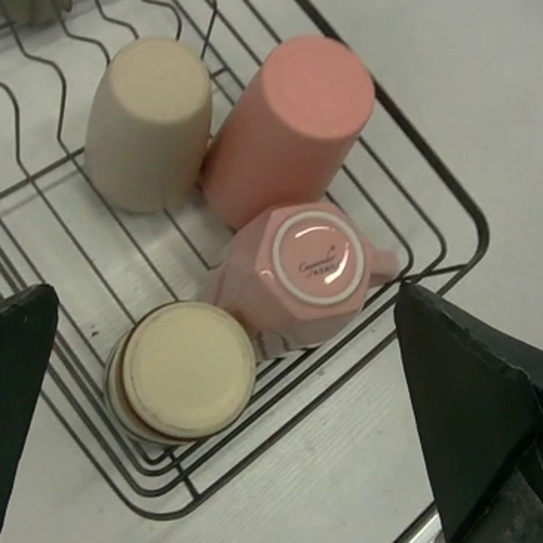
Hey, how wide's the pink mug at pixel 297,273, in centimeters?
I'd put it at 7.1 cm.

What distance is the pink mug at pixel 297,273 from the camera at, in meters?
Looks like 0.279 m.

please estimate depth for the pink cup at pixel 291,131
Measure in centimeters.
The depth is 28.3 cm.

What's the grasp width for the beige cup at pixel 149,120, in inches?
2.6 in wide.

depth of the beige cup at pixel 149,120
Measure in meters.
Estimated at 0.292 m.

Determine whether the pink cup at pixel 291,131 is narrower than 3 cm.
No

